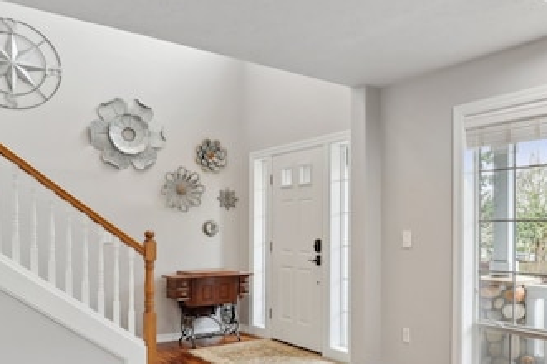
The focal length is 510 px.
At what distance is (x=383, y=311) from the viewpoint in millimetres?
4032

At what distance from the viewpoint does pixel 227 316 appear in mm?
5870

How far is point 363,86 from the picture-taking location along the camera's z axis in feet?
13.6

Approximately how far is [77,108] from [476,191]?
3.97 m

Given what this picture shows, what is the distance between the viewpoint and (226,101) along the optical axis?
20.3 feet

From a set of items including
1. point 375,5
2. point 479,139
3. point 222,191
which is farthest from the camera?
point 222,191

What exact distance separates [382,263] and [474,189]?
1.04 meters

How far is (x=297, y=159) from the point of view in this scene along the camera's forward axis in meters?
5.33

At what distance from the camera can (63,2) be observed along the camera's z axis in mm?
2827

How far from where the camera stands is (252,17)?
2.90 m

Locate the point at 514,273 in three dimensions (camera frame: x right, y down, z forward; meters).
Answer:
(1.61, 0.61, 3.14)

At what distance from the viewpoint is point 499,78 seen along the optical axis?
3232 millimetres

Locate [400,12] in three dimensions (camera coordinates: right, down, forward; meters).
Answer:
(0.69, -0.91, 2.75)

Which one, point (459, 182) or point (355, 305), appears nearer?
point (459, 182)

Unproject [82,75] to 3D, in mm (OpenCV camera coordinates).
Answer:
(-1864, -1036, 5489)

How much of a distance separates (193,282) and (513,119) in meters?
3.46

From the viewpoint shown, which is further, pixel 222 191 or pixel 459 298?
pixel 222 191

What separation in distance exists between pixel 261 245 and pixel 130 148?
1767 millimetres

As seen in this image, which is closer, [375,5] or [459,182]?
[375,5]

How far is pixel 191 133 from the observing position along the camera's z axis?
19.5 ft

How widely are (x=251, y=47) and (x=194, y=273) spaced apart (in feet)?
9.20

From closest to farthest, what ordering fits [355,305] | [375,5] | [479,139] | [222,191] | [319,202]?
[375,5] → [479,139] → [355,305] → [319,202] → [222,191]

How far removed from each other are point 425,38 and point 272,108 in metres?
2.82
